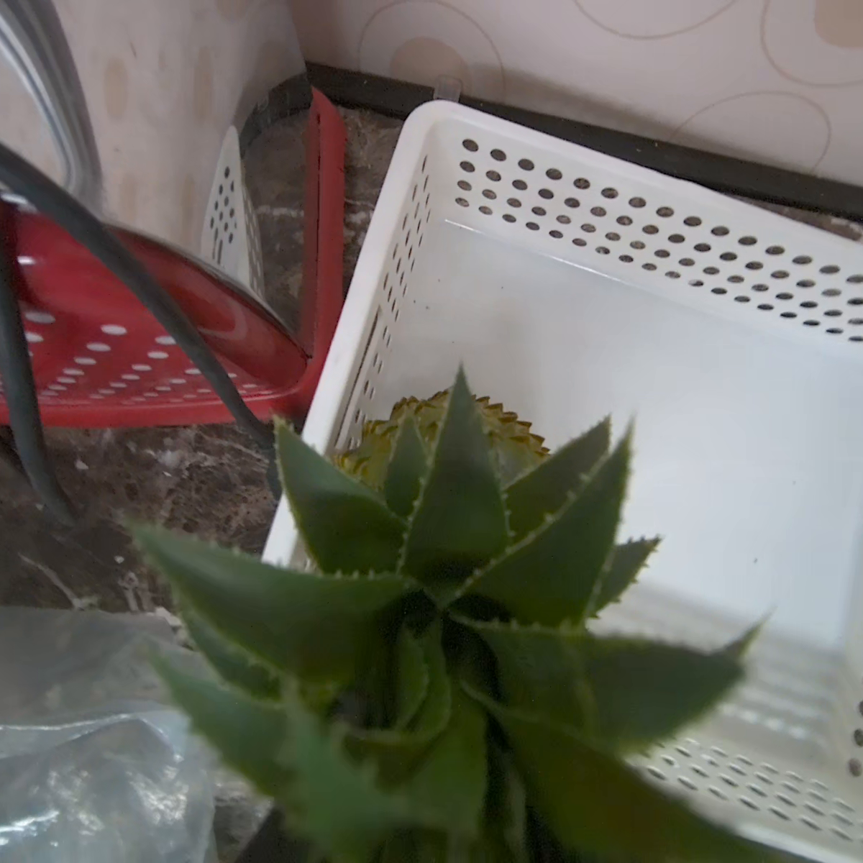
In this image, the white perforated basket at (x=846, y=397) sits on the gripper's right.
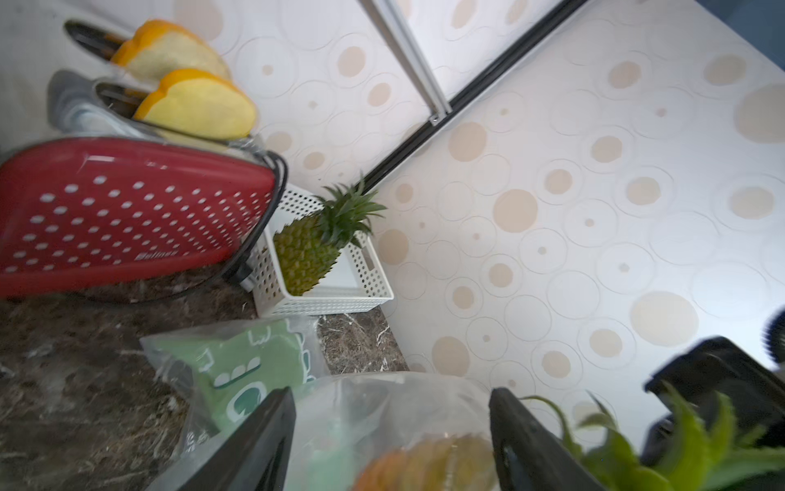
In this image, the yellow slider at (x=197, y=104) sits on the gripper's left.
